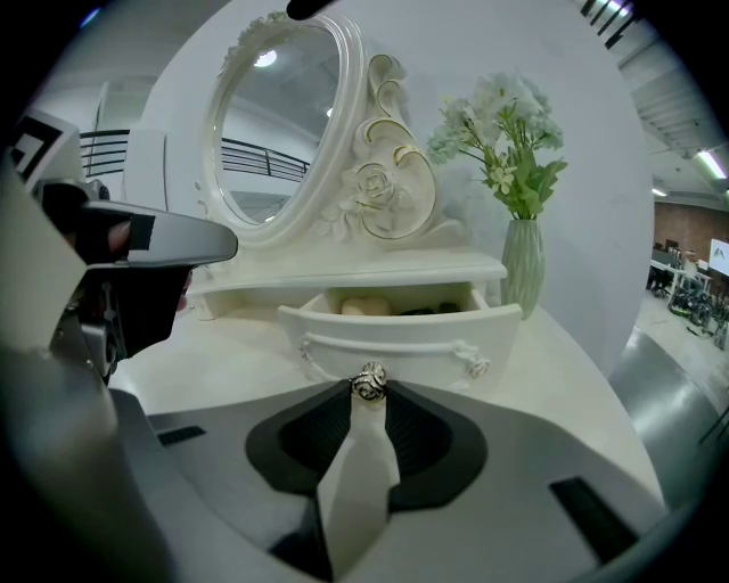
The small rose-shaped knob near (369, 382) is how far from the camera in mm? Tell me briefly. Roughly 103 mm.
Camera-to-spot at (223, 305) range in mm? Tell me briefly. Looks like 379 mm.
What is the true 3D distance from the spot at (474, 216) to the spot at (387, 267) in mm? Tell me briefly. My estimate is 212 mm.
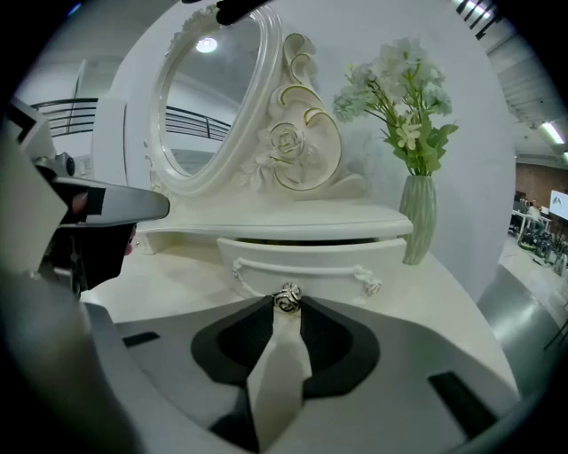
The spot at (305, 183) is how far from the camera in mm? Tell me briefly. Roughly 212 mm.
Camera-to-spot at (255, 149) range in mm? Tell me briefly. Looks like 224 mm.
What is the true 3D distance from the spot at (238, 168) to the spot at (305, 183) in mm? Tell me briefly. My estimate is 139 mm.
